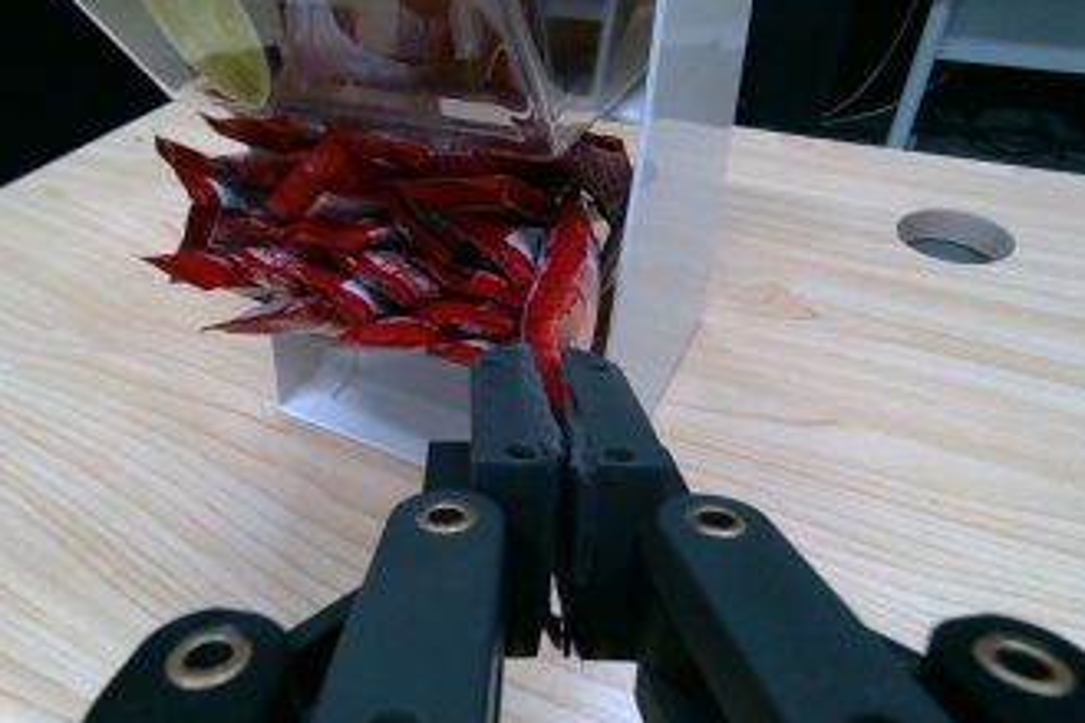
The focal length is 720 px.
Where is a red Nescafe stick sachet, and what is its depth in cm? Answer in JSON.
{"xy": [400, 239], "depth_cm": 19.9}
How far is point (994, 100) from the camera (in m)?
1.753
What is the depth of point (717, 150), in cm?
24.6
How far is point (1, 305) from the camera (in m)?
0.375
